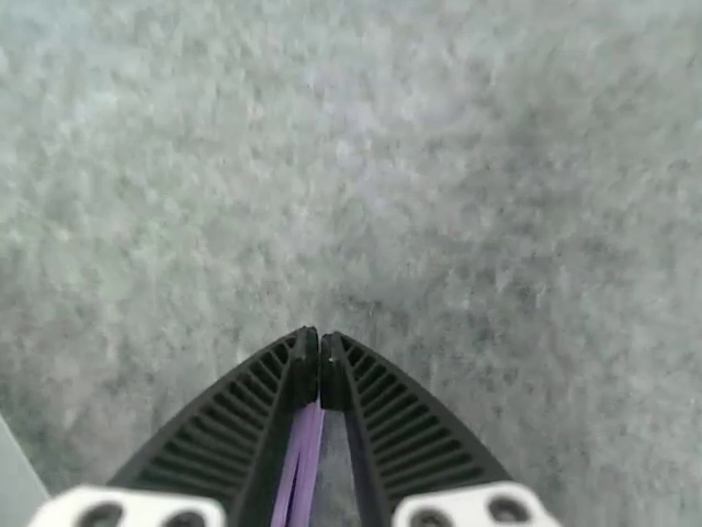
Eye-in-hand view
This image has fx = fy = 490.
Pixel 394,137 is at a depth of 16.8 centimetres.
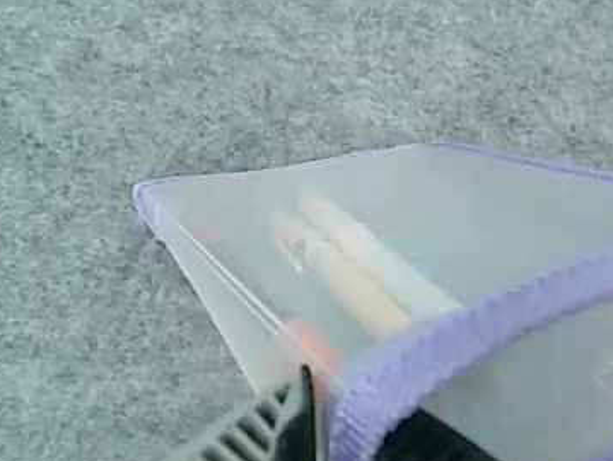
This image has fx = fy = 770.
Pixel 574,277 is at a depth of 12.9 centimetres.
